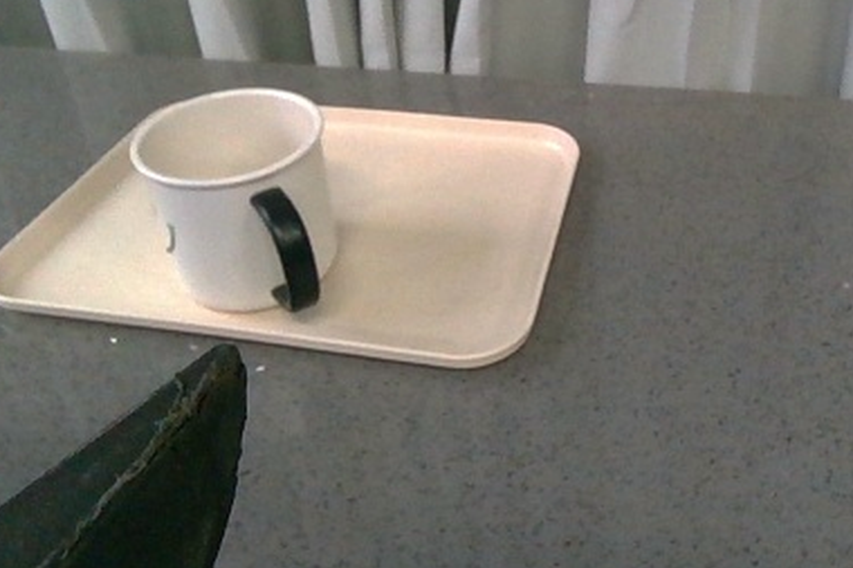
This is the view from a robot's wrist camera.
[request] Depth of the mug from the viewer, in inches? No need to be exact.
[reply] 16 inches
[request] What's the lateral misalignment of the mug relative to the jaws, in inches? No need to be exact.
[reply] Left 5 inches
